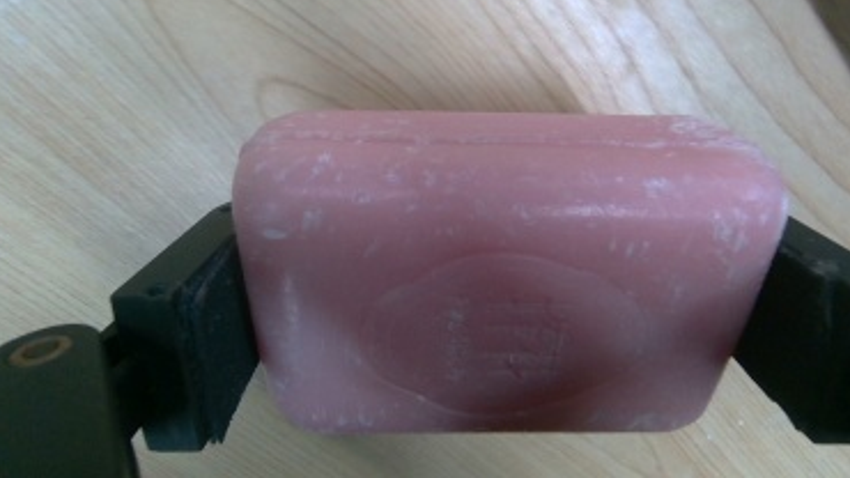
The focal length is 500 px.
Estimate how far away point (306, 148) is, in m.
0.062
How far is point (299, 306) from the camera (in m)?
0.068
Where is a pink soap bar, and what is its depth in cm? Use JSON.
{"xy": [504, 263], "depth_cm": 6.4}
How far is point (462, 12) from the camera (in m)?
0.107
